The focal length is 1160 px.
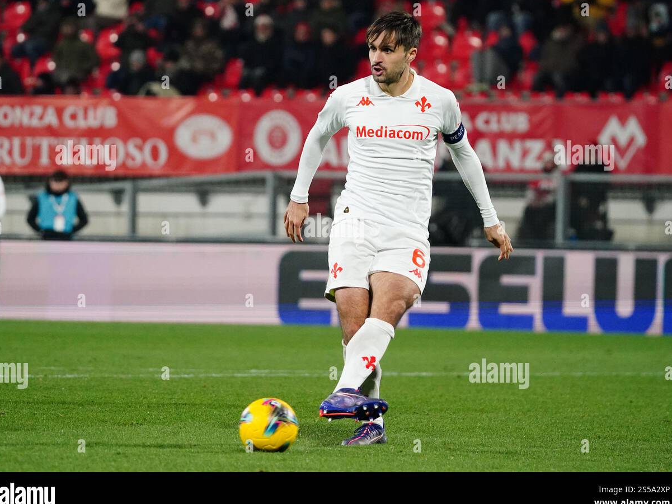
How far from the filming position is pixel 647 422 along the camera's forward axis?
7321 mm

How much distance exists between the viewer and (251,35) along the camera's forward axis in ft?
61.4

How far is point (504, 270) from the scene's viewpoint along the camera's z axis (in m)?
14.0

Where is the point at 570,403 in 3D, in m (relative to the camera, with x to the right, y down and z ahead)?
(1.68, 1.08, 8.27)

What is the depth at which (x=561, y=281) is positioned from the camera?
45.8ft

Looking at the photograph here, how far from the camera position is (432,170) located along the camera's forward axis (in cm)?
625

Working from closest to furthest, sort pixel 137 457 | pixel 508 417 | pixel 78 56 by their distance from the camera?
pixel 137 457
pixel 508 417
pixel 78 56

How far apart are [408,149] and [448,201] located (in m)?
8.35

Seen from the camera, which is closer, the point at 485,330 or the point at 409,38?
the point at 409,38

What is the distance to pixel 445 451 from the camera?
592 cm

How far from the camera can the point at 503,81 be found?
17916 mm

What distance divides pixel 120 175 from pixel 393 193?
10221mm

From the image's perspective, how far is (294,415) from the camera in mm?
5865

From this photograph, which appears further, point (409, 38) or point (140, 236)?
point (140, 236)

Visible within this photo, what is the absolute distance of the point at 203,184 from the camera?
14.6 m

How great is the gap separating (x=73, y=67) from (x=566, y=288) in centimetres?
877

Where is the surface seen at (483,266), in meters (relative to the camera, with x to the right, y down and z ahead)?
(1.79, 0.18, 14.00)

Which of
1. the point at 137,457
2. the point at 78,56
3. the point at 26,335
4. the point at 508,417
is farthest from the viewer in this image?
the point at 78,56

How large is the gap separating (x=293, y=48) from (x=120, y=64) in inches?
107

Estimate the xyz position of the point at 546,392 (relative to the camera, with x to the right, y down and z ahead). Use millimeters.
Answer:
(1616, 1080, 8852)

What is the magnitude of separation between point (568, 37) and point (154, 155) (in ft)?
22.9

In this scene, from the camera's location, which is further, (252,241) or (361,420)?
(252,241)

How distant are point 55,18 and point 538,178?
9276mm
